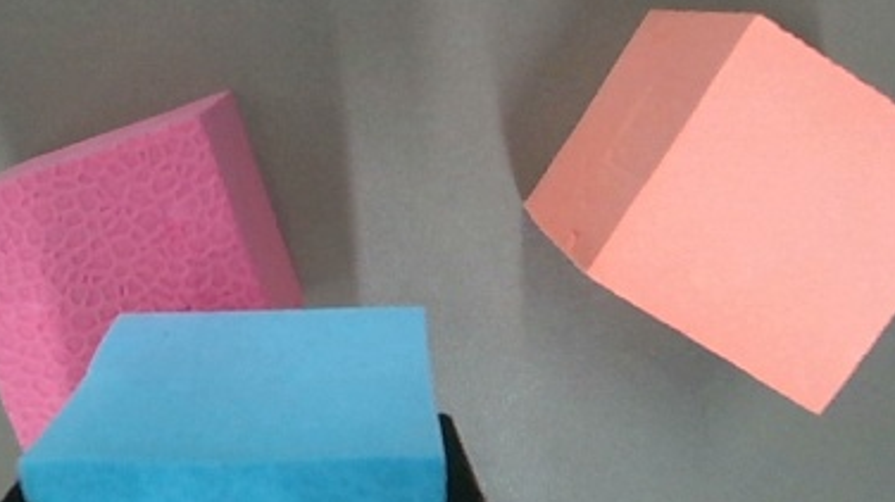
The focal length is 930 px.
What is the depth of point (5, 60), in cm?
24.0
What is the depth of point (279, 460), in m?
0.119
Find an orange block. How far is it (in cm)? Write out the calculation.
Location: (750, 193)
Edges: (673, 324), (838, 68)
Apparent span = √((838 − 673)² + (324 − 68)²) = 305 px
Physical span ≈ 6.0 cm
Distance from the camera = focal length × physical span / apparent span = 930 × 6.0 / 305 = 18.3 cm
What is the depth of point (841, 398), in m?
0.254
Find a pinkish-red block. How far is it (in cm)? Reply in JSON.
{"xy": [144, 217], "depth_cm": 18.6}
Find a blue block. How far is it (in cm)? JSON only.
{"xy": [239, 479], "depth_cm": 11.9}
